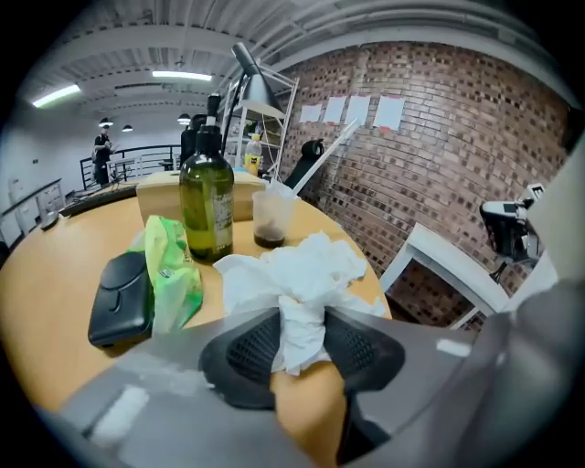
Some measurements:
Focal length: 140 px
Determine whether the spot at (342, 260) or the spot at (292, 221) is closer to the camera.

the spot at (342, 260)

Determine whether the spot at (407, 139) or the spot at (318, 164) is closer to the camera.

the spot at (318, 164)

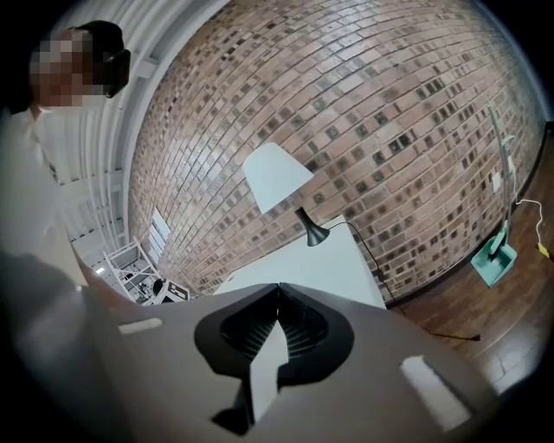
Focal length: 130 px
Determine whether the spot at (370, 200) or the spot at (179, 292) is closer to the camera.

the spot at (179, 292)

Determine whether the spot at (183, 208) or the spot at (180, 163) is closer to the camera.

the spot at (180, 163)

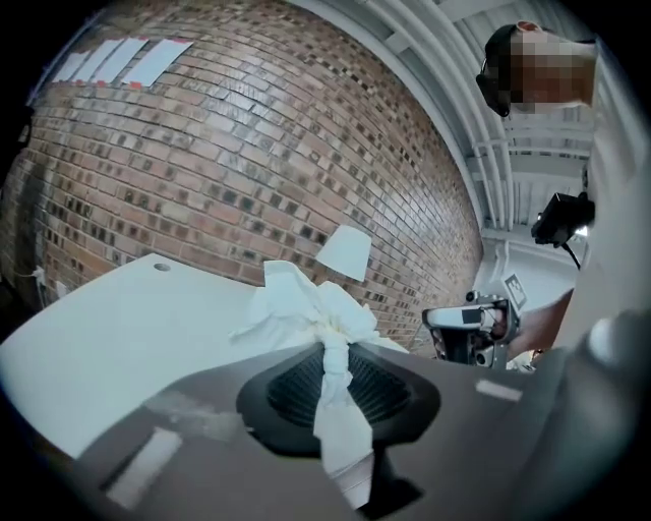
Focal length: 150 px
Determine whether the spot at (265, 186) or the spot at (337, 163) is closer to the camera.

the spot at (265, 186)

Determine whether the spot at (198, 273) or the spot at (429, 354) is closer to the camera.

the spot at (198, 273)

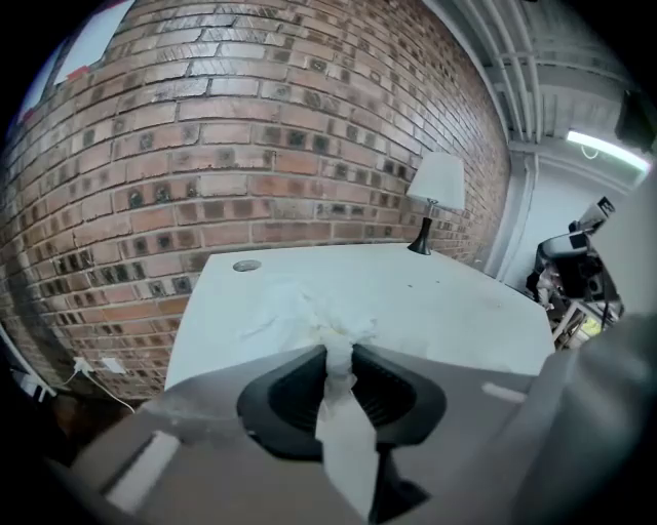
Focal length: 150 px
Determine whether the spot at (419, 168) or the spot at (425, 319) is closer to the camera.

the spot at (425, 319)

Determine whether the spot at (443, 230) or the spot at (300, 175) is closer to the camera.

the spot at (300, 175)

